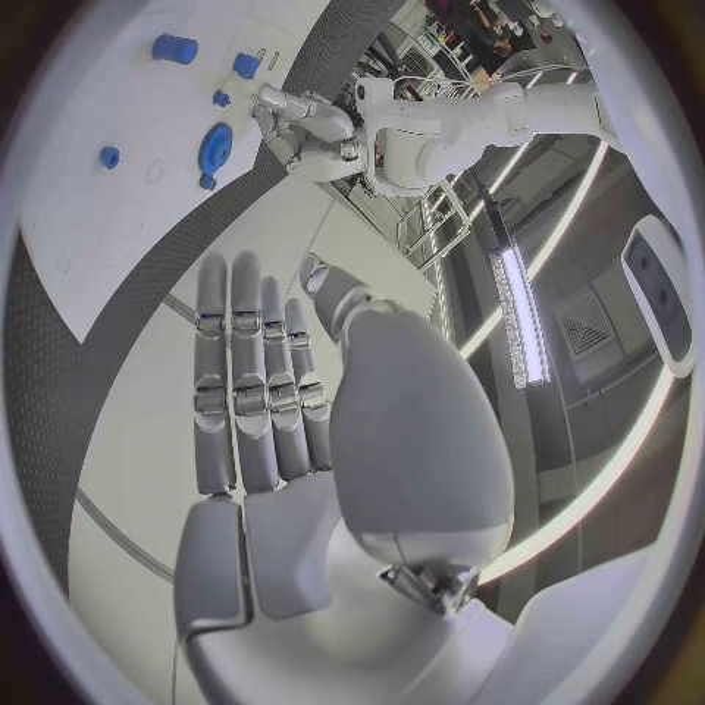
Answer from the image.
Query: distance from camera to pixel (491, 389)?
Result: 77.2 inches
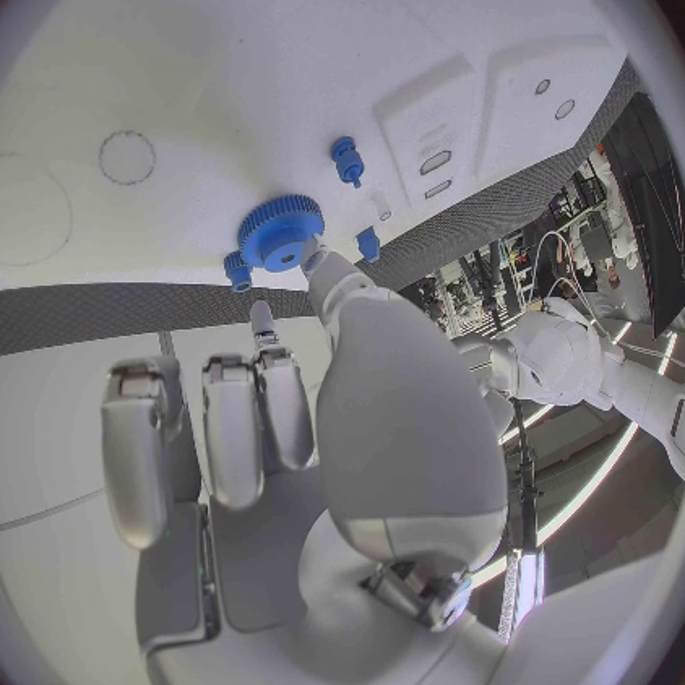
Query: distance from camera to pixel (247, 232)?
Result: 4.7 inches
